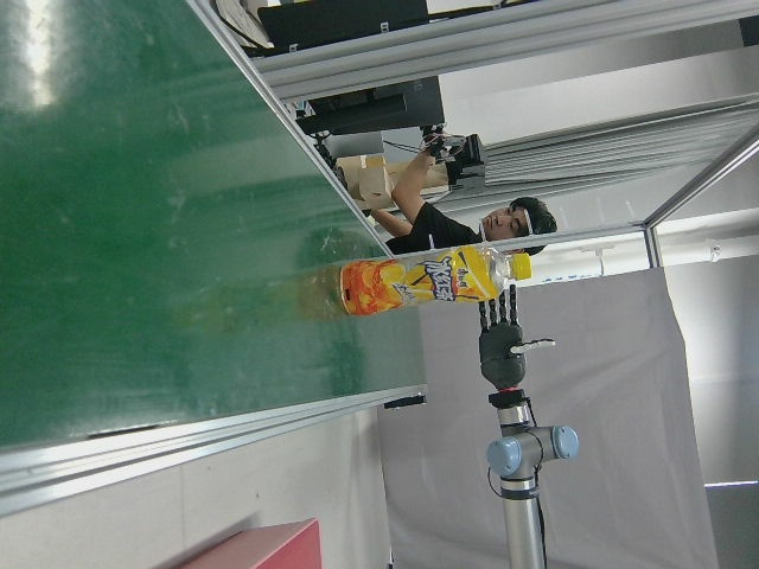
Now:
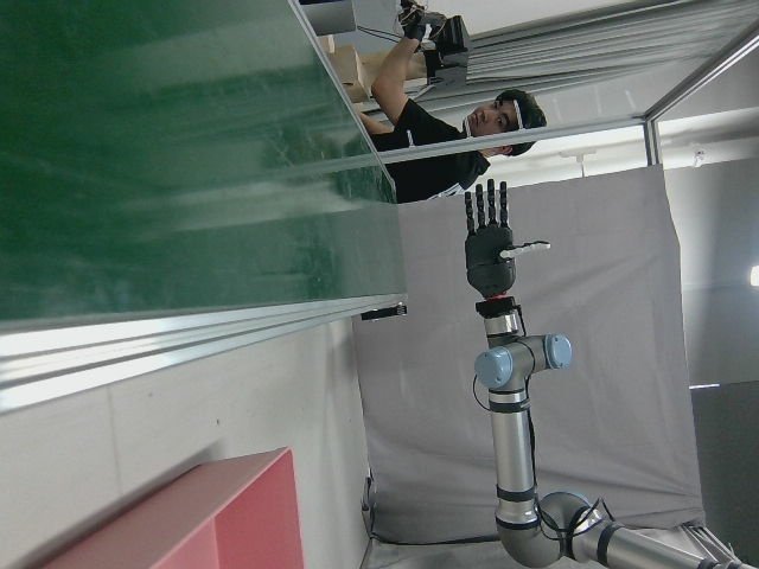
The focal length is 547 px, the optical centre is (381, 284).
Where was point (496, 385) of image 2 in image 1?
[506, 473]
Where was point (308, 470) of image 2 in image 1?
[332, 548]
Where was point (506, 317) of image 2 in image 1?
[518, 408]
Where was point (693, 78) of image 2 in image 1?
[681, 195]
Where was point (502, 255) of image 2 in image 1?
[512, 351]
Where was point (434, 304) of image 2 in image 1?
[453, 393]
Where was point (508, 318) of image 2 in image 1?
[519, 409]
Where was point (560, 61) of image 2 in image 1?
[573, 166]
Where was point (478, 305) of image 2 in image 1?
[491, 396]
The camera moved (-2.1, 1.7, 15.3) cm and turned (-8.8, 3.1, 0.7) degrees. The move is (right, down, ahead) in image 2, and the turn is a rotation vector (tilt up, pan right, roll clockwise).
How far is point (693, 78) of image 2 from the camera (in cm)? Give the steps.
In image 1: (681, 195)
Lens distortion: small
Without the rotation = (681, 195) rotated by (8.8, -3.1, -0.7) degrees = (652, 106)
Parallax in x = 652 - 693 = -41 px
Pixels from centre = 652 - 381 = 271 px
Depth = (focal length · move right - pixels from centre · move ahead) / parallax = (547 · (-2.1) - 271 · 15.3) / (-41) = (-1148.7 - 4146.3) / (-41) = -5295 / (-41) = 129.1 cm
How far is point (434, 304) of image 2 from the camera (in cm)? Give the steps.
In image 1: (453, 393)
Lens distortion: small
Without the rotation = (453, 393) rotated by (8.8, -3.1, -0.7) degrees = (423, 307)
Parallax in x = 423 - 434 = -11 px
Pixels from centre = 423 - 381 = 42 px
Depth = (focal length · move right - pixels from centre · move ahead) / parallax = (547 · (-2.1) - 42 · 15.3) / (-11) = (-1148.7 - 642.6) / (-11) = -1791.3 / (-11) = 162.8 cm
